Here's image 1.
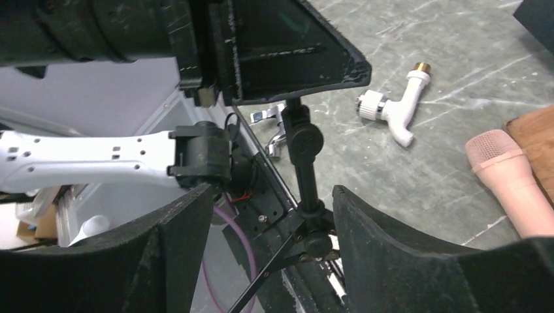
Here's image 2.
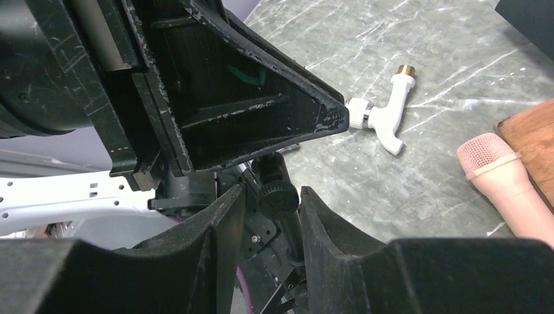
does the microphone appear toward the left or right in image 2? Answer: right
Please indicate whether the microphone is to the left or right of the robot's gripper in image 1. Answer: right
